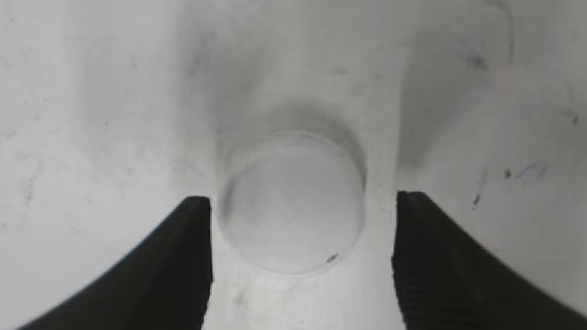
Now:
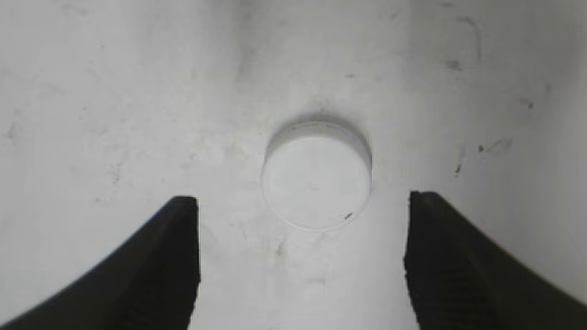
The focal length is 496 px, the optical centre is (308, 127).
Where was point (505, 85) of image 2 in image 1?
[543, 92]
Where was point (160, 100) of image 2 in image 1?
[88, 94]
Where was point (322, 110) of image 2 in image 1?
[303, 115]
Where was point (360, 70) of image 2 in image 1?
[354, 64]
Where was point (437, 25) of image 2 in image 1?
[458, 8]
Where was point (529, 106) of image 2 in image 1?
[573, 120]
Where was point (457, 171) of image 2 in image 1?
[476, 202]
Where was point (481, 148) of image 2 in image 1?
[507, 173]
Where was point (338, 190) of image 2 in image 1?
[319, 223]
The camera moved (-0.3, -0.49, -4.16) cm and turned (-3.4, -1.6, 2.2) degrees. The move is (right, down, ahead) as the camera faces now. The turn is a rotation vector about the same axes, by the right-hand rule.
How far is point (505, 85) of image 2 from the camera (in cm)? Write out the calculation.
Same point in image 1: (543, 92)
Lens distortion: small
With the camera's turn undone = (543, 92) rotated by (3.4, 1.6, -2.2) degrees = (560, 52)
Parallax in x = 560 - 505 = 55 px
Pixels from centre = 560 - 308 = 252 px
Depth = (focal length * move right - pixels from centre * move ahead) / parallax = (496 * (-0.3) - 252 * (-4.16)) / 55 = (-148.8 - (-1048.32)) / 55 = 899.52 / 55 = 16.4 cm
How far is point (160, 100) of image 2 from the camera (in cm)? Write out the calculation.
Same point in image 1: (88, 94)
Lens distortion: small
With the camera's turn undone = (88, 94) rotated by (3.4, 1.6, -2.2) degrees = (102, 73)
Parallax in x = 102 - 160 = -58 px
Pixels from centre = 102 - 308 = -206 px
Depth = (focal length * move right - pixels from centre * move ahead) / parallax = (496 * (-0.3) - (-206) * (-4.16)) / (-58) = (-148.8 - 856.96) / (-58) = -1005.76 / (-58) = 17.3 cm
